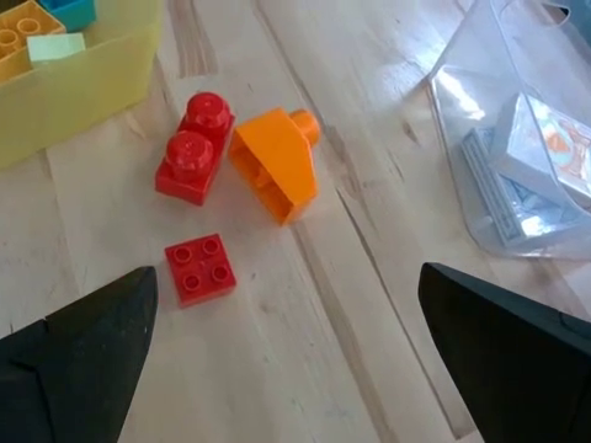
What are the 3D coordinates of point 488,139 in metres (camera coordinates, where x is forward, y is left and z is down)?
(0.310, -0.142, -0.061)

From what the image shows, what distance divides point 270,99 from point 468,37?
161 millimetres

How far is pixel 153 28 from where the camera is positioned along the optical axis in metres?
0.231

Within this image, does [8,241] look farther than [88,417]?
Yes

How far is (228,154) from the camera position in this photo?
0.868 ft

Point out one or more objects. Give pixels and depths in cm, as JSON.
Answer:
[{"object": "orange wedge", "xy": [275, 166], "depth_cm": 24.2}]

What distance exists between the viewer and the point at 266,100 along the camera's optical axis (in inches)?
11.79

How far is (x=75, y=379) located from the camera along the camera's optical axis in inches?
2.55

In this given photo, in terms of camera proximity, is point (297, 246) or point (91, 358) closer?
point (91, 358)

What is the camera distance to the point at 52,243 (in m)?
0.216

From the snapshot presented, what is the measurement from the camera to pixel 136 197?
0.241 meters

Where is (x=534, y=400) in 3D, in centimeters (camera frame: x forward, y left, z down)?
(7.4, -4.2, 3.1)

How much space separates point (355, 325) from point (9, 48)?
0.879ft

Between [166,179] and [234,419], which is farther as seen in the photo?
[166,179]

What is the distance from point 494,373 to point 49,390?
81mm

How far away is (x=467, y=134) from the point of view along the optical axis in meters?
0.324

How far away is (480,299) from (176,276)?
16.1cm

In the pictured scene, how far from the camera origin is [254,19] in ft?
1.087
